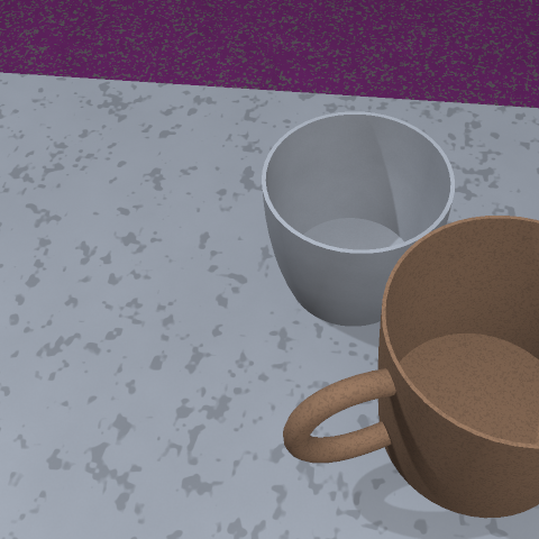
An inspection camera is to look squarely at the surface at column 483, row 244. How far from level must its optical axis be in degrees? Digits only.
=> 2
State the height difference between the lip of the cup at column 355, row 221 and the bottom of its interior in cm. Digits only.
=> 6.4
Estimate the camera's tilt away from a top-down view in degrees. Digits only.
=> 36
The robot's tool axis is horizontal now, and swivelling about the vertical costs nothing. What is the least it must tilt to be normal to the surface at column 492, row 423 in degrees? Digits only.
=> 90
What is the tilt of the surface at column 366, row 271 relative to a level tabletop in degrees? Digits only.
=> 88
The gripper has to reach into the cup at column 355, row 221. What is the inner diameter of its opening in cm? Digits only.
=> 7.9
